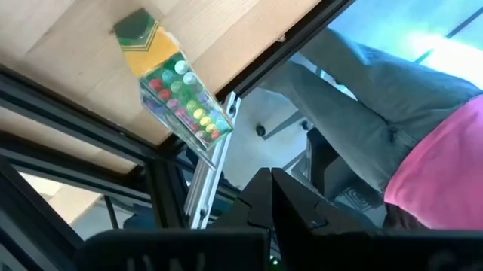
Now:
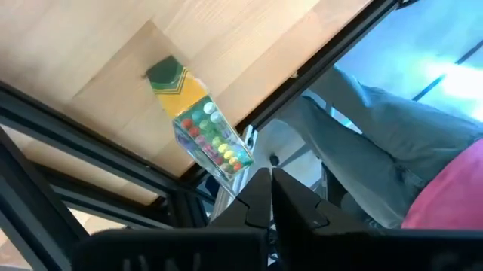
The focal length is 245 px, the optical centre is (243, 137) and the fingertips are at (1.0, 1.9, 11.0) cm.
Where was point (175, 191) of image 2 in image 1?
[153, 160]
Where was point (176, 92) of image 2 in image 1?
[145, 49]
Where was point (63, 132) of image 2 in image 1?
[26, 97]
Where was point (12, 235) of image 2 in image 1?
out of view
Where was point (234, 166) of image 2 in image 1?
[211, 134]
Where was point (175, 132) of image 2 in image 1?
[142, 94]
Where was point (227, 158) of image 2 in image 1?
[204, 125]
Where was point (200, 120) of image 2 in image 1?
[171, 81]
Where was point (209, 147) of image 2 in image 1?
[183, 112]
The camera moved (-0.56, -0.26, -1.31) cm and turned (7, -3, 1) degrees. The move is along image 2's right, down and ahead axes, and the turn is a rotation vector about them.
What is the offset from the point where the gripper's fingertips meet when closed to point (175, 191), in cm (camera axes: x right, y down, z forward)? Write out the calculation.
In image 1: (153, 160)
Lens distortion: small
Without the rotation = (153, 160) rotated by (-7, 3, -1) degrees = (166, 191)
Parallax in x = 166 − 175 = -9 px, too small to triangulate
Depth ≈ 28.4 cm
Right of the camera = (x − centre x) × depth ÷ focal length = (175 − 243) × 28.4 ÷ 245 = -7.9 cm
Down from the camera = (y − centre y) × depth ÷ focal length = (191 − 137) × 28.4 ÷ 245 = 6.3 cm
Offset = (right, down, depth) − fingertips = (-7.9, 6.3, 28.4) − (1.0, 1.9, 11.0) = (-8.9, 4.4, 17.4) cm
Between the fingers? no
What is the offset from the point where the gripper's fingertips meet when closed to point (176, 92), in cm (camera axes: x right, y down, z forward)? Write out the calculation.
In image 1: (145, 49)
Lens distortion: small
Without the rotation = (145, 49) rotated by (-7, 3, -1) degrees = (161, 84)
Parallax in x = 161 − 176 = -15 px
Pixels from centre = 161 − 243 = -82 px
Depth = (focal length × move right − pixels from centre × move ahead) ÷ parallax = (245 × (-0.56) − (-82) × (-1.31)) ÷ (-15) = (-137.2 − 107.42) ÷ (-15) = -244.62 ÷ (-15) = 16.3 cm
Right of the camera = (x − centre x) × depth ÷ focal length = (176 − 243) × 16.3 ÷ 245 = -4.5 cm
Down from the camera = (y − centre y) × depth ÷ focal length = (92 − 137) × 16.3 ÷ 245 = -3.0 cm
Offset = (right, down, depth) − fingertips = (-4.5, -3.0, 16.3) − (1.0, 1.9, 11.0) = (-5.5, -4.9, 5.3) cm
Between the fingers? no
